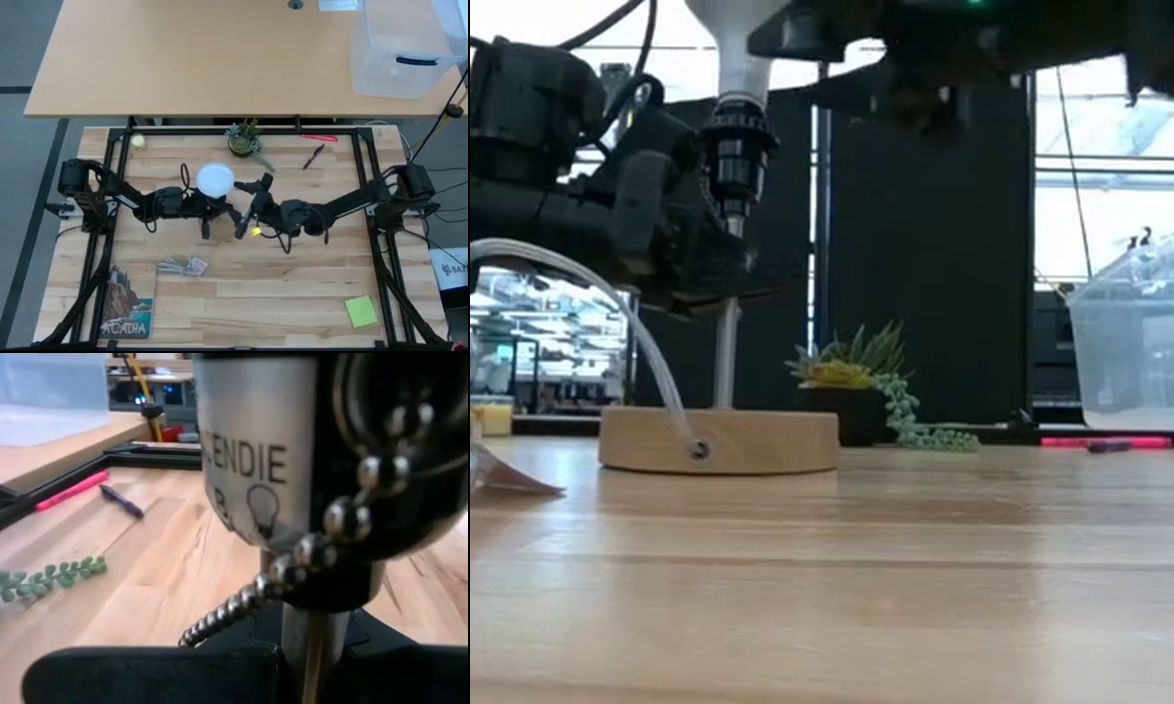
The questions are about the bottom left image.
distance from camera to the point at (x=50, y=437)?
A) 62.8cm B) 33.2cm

A)

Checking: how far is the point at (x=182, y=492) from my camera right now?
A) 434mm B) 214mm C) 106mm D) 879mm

A)

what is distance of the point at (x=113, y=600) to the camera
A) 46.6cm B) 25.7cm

B)

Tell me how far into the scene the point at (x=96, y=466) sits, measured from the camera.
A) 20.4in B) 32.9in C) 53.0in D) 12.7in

A)

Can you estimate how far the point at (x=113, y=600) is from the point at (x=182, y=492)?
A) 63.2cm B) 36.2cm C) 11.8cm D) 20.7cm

D)

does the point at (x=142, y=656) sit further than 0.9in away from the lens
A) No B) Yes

B)

